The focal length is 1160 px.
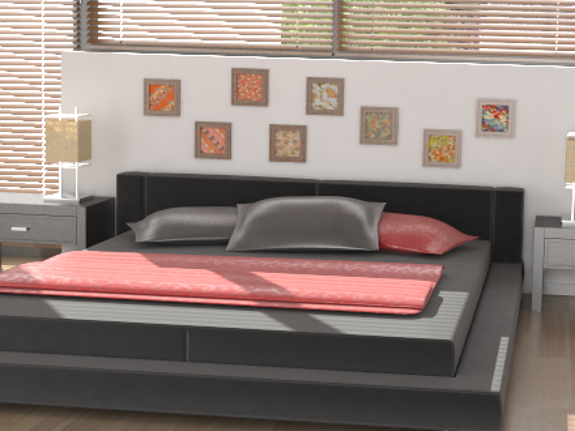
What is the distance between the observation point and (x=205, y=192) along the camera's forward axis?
6.19 m

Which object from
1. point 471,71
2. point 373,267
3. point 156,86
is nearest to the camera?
point 373,267

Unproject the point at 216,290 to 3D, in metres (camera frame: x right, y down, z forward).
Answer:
(-0.26, 0.28, 4.41)

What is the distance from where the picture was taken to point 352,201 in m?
5.57

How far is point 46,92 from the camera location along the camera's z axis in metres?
6.88

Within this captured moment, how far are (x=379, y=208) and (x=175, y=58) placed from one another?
4.85 feet

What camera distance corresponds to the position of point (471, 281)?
4.81m

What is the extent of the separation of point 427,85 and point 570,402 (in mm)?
2322

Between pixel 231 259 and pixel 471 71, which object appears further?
pixel 471 71

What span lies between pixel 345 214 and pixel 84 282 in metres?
1.42

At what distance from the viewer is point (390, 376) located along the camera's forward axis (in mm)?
3862

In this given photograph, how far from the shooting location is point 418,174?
6102 mm

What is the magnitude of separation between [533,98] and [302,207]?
138 cm

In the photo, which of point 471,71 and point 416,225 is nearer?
point 416,225

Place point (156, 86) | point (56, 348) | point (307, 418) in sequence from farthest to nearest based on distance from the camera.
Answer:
1. point (156, 86)
2. point (56, 348)
3. point (307, 418)

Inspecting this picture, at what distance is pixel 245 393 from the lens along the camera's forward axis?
12.7 feet

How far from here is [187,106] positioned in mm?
6341

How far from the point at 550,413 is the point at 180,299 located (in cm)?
141

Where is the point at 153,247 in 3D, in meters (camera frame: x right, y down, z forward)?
(-0.62, 0.15, 5.57)

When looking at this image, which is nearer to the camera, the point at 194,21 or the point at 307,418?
the point at 307,418

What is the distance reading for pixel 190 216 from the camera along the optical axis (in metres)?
5.69

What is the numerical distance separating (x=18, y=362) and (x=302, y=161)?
2499 mm

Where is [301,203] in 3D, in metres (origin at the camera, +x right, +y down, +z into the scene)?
(0.07, -0.06, 5.57)
